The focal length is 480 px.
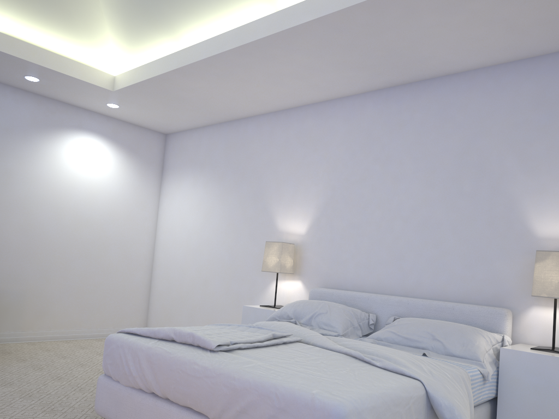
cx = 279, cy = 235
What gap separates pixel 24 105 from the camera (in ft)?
15.8

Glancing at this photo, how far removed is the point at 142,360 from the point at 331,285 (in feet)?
6.82

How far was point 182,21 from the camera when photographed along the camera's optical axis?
3835mm

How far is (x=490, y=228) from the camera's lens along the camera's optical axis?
3304 millimetres

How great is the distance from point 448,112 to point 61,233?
13.0 feet

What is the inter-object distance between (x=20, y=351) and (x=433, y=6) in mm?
4341

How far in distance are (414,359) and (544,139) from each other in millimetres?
1766

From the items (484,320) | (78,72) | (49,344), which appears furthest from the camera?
(49,344)

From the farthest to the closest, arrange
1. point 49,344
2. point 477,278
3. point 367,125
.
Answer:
point 49,344, point 367,125, point 477,278

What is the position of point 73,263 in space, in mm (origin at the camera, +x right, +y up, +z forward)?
(-2219, -305, 5206)

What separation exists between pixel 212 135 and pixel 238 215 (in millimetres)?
1074

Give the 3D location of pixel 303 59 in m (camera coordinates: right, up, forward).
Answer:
(0.18, 1.30, 3.58)

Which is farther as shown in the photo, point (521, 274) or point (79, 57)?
point (79, 57)

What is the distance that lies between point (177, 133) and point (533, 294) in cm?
440

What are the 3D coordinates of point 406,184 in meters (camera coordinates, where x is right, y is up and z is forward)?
(0.99, 0.40, 3.76)

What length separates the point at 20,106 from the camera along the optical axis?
4.79 metres

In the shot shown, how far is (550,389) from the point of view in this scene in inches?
102

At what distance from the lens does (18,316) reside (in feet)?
15.8

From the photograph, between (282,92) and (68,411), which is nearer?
(68,411)

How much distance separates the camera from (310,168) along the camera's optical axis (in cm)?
443

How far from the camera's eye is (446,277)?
3471mm

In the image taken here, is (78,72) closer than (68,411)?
No

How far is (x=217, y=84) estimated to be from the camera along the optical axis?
421cm
